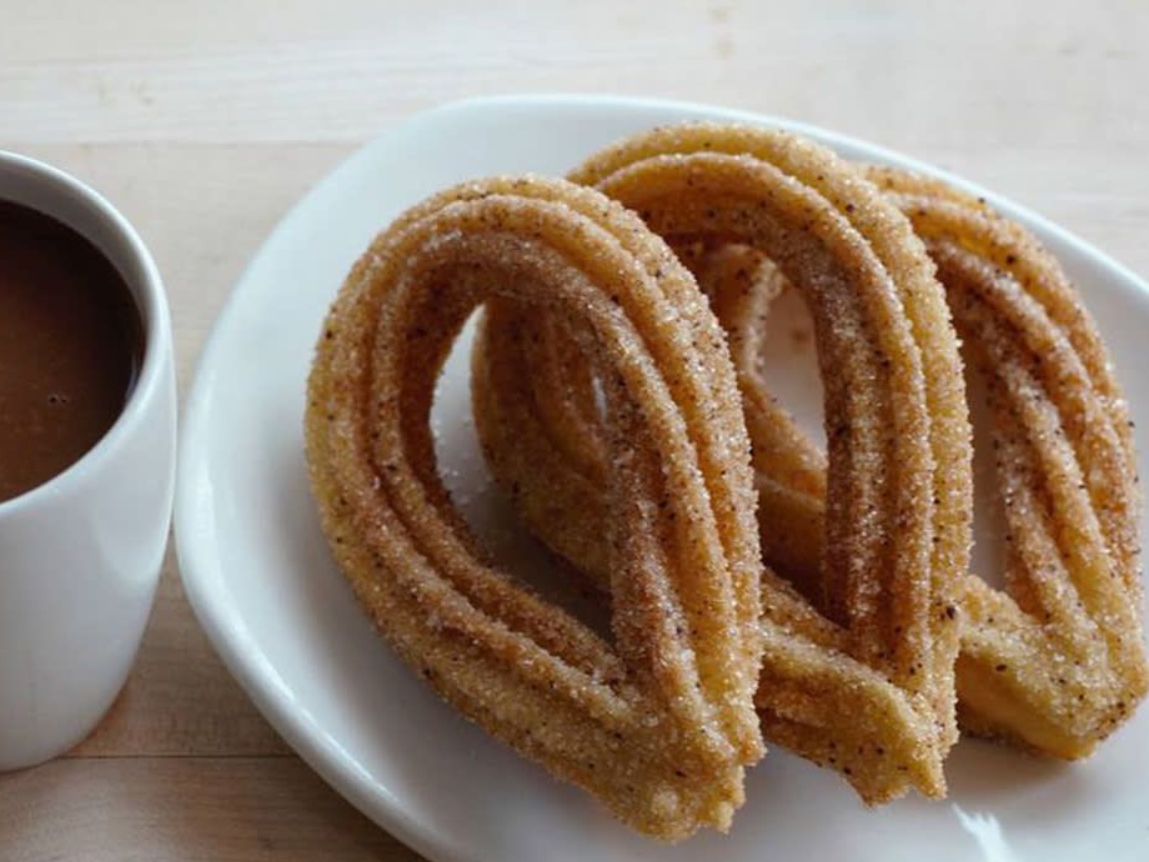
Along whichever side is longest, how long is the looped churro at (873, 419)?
12.8 centimeters.

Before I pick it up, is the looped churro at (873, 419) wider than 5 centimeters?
Yep.

